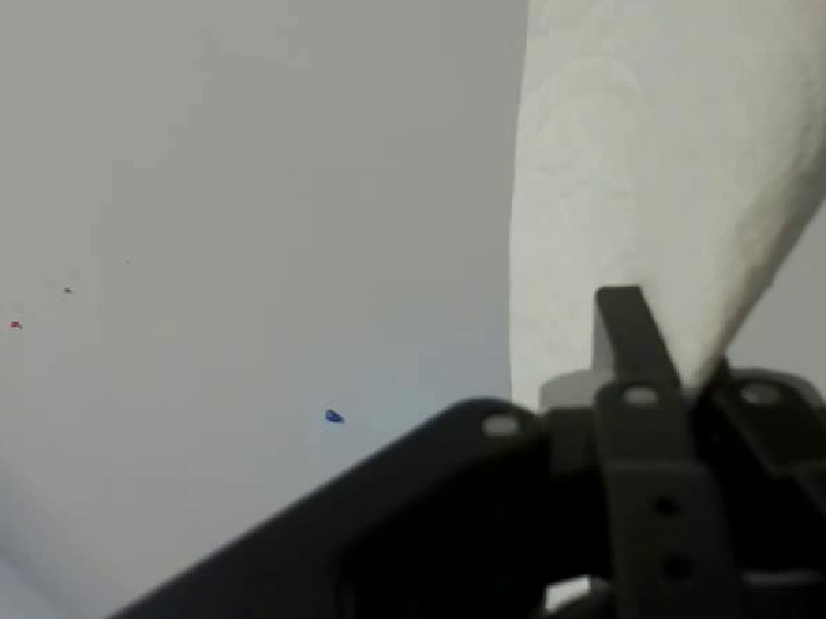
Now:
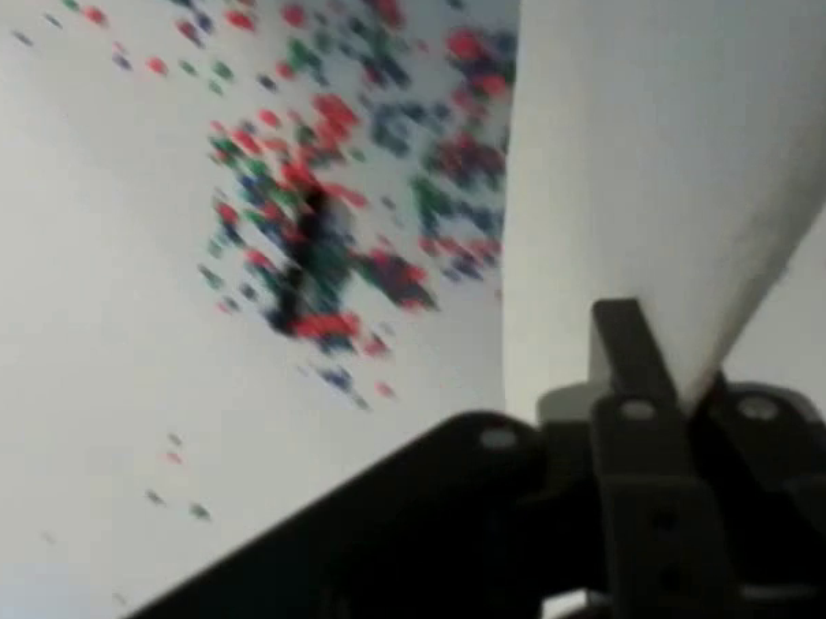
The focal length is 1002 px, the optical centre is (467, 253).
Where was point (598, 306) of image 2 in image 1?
moved
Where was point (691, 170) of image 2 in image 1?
moved
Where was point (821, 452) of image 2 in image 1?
on the gripper
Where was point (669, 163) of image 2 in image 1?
moved
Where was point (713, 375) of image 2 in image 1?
on the gripper
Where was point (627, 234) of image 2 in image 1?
moved
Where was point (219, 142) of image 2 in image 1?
out of view
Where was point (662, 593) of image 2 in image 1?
on the gripper
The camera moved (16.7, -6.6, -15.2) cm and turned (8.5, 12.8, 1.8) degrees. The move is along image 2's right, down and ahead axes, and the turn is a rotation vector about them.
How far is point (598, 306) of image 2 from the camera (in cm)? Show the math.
In image 1: it moved, so can't triangulate
Depth by eye ~ 16.4 cm
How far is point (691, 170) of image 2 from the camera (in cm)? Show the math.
In image 1: it moved, so can't triangulate
Depth by eye ~ 15.2 cm
